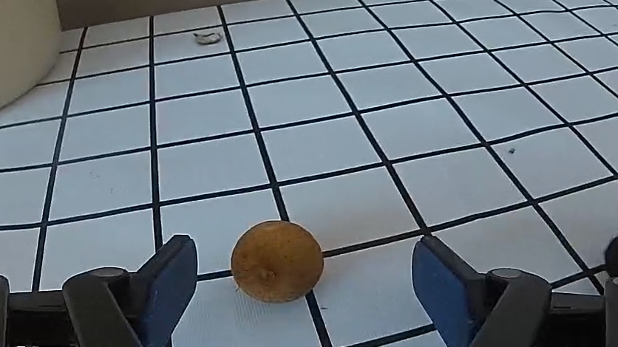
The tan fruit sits 161 mm from the camera.
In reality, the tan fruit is 28 mm wide.
